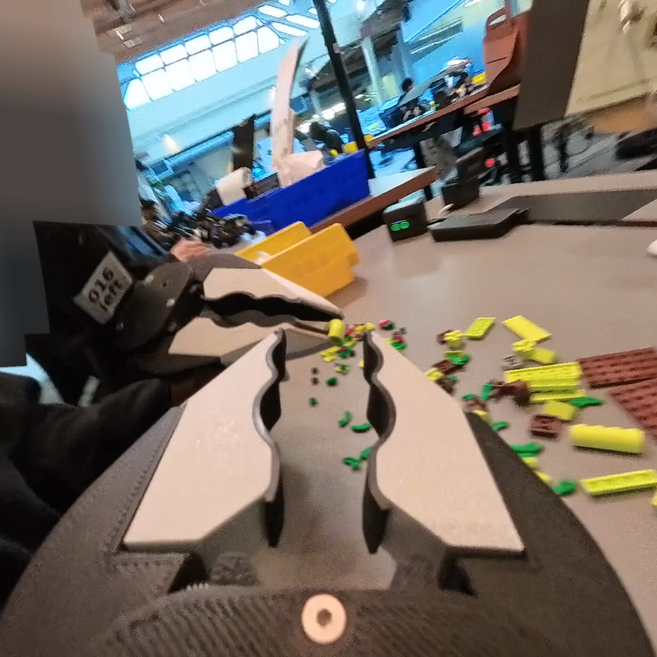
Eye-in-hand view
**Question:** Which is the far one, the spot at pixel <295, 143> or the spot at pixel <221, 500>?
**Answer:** It would be the spot at pixel <295, 143>.

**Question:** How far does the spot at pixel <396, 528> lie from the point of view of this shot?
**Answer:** I'd estimate 67 mm.

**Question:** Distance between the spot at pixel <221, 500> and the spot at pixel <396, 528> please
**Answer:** They're about 34 mm apart.

